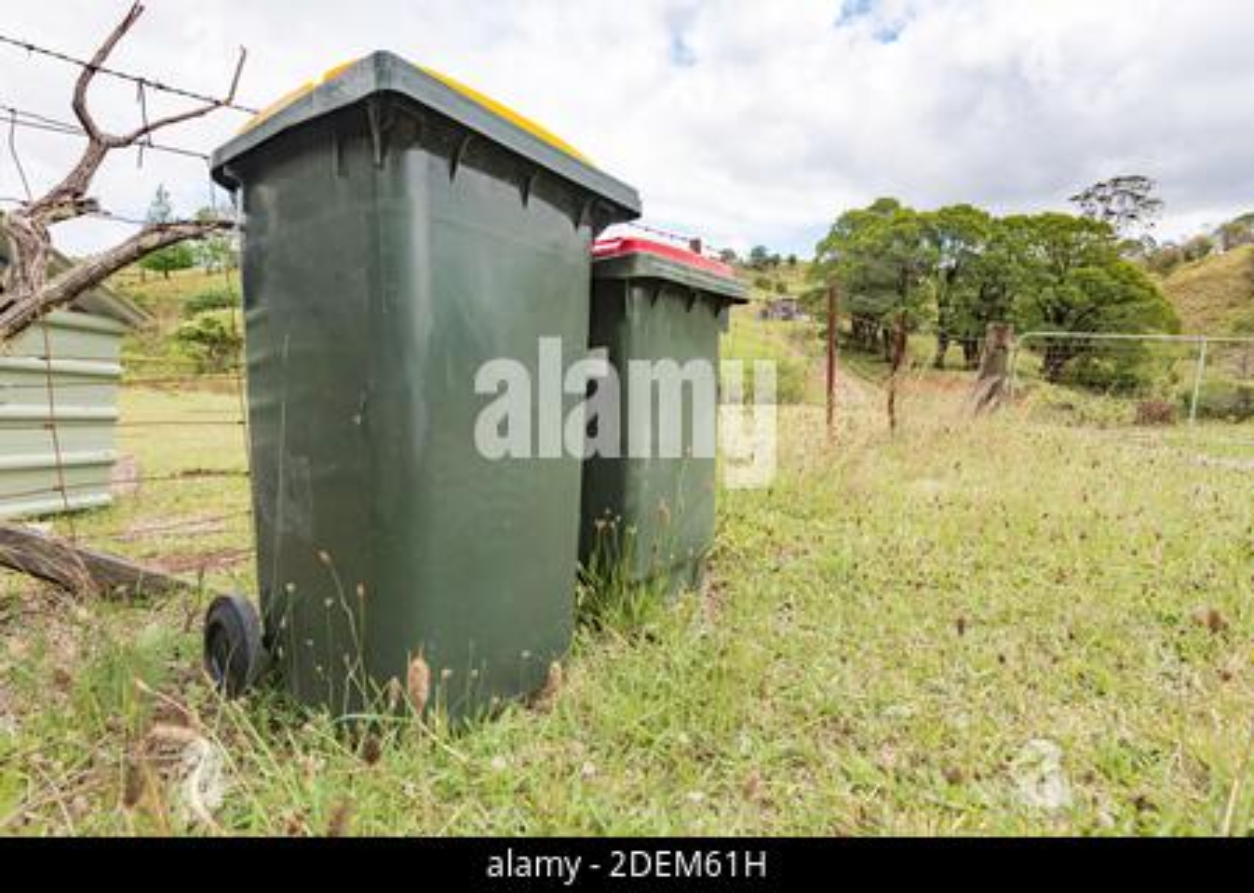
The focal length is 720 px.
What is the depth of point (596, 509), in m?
1.98
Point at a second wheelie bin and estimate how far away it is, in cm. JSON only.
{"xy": [649, 467], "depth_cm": 199.3}
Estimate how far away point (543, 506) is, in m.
1.67
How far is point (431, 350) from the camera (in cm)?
144.6
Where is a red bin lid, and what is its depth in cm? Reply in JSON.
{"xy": [660, 252], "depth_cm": 194.4}
